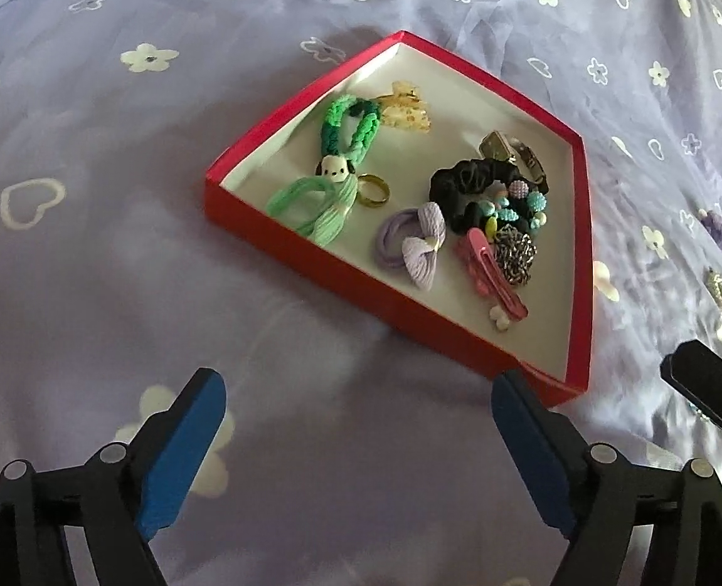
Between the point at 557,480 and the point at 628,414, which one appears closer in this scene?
the point at 557,480

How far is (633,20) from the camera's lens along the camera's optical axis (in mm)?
377

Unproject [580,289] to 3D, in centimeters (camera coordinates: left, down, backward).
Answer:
(-13.8, 0.0, -21.6)

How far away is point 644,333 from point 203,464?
302 mm

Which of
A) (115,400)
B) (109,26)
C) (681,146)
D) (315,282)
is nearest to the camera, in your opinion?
(115,400)

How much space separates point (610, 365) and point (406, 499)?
16.3cm

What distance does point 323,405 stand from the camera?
15.0 centimetres

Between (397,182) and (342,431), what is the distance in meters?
0.15

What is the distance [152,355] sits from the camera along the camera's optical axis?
0.431ft

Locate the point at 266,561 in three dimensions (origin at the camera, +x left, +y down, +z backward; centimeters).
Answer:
(3.1, 8.9, -10.3)

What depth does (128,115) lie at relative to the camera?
18.5cm

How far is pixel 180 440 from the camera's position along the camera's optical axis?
7.9 centimetres

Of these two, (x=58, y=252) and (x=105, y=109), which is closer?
(x=58, y=252)

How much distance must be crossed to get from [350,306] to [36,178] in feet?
0.59

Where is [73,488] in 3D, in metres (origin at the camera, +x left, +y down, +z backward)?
(0.060, 0.042, -0.057)

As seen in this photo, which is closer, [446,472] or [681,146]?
[446,472]

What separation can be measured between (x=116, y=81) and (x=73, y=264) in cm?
14.6

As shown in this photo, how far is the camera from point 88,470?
0.06m

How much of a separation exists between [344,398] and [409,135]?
0.20 meters

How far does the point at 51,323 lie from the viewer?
120mm

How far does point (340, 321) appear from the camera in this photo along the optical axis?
173 mm

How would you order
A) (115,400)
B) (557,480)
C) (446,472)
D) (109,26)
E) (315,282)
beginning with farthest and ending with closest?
(109,26), (315,282), (446,472), (115,400), (557,480)

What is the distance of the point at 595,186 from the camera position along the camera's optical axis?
0.33 meters
